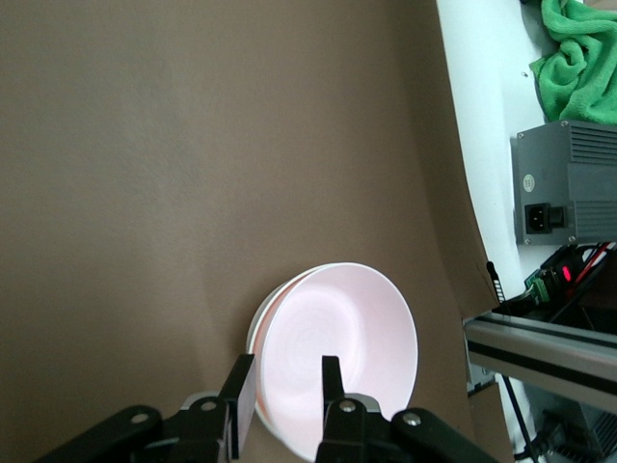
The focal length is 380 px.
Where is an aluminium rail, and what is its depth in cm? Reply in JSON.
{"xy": [540, 352], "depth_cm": 26.9}
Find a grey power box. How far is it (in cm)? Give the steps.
Pixel: (569, 183)
Edge pixels: (563, 121), (563, 245)
Size in pixels = 245 - 121 = 124 px
Physical size: about 11.7 cm
Depth = focal length * physical size / size in pixels = 380 * 11.7 / 124 = 35.9 cm
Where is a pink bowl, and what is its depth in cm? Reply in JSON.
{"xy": [337, 347], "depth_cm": 26.7}
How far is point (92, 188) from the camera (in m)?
0.22
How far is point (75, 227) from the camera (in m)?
0.22
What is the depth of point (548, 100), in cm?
41.1
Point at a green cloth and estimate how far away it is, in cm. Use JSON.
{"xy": [579, 48], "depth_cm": 40.0}
